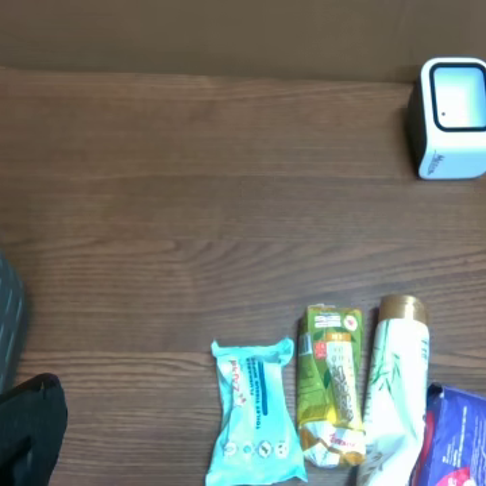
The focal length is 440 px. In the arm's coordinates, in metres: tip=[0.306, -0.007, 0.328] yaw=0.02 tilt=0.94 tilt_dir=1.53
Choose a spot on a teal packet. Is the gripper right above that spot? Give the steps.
Teal packet: pixel (257, 458)
Going straight down, the gripper lands at: (256, 454)
Offset right in the picture ≈ 0.001 m
Offset up in the picture ≈ -0.003 m
Picture right, in the arm's axes = (cos(yaw), sin(yaw)) = (cos(0.02), sin(0.02)) = (1.000, 0.020)
Picture up, in the arm's axes = (-sin(yaw), cos(yaw)) = (-0.020, 1.000)
Move = offset right × picture right + offset up × picture up = 0.001 × (1.000, 0.020) + (-0.003) × (-0.020, 1.000) = (0.001, -0.003) m
Target = tip + move = (0.306, -0.007) + (0.001, -0.003) = (0.307, -0.010) m
Length of the move = √(0.001² + (-0.003)²) = 0.003 m
Lined up (within 0.02 m)? 0.003 < 0.02, so yes
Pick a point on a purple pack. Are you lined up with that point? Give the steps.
Purple pack: pixel (473, 454)
Going straight down, the gripper lands at: (256, 454)
Offset right in the picture ≈ 0.174 m
Offset up in the picture ≈ 0.001 m
Picture right, in the arm's axes = (cos(yaw), sin(yaw)) = (cos(0.02), sin(0.02)) = (1.000, 0.020)
Picture up, in the arm's axes = (-sin(yaw), cos(yaw)) = (-0.020, 1.000)
Move = offset right × picture right + offset up × picture up = 0.174 × (1.000, 0.020) + 0.001 × (-0.020, 1.000) = (0.174, 0.004) m
Target = tip + move = (0.306, -0.007) + (0.174, 0.004) = (0.480, -0.003) m
Length of the move = √(0.174² + 0.004²) = 0.174 m
Lined up (within 0.02 m)? 0.174 ≥ 0.02, so no
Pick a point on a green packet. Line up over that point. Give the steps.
Green packet: pixel (332, 324)
Going straight down, the gripper lands at: (256, 454)
Offset right in the picture ≈ 0.065 m
Offset up in the picture ≈ 0.107 m
Picture right, in the arm's axes = (cos(yaw), sin(yaw)) = (cos(0.02), sin(0.02)) = (1.000, 0.020)
Picture up, in the arm's axes = (-sin(yaw), cos(yaw)) = (-0.020, 1.000)
Move = offset right × picture right + offset up × picture up = 0.065 × (1.000, 0.020) + 0.107 × (-0.020, 1.000) = (0.063, 0.108) m
Target = tip + move = (0.306, -0.007) + (0.063, 0.108) = (0.369, 0.101) m
Length of the move = √(0.063² + 0.108²) = 0.125 m
Lined up to begin with (within 0.02 m)? 0.125 ≥ 0.02, so no
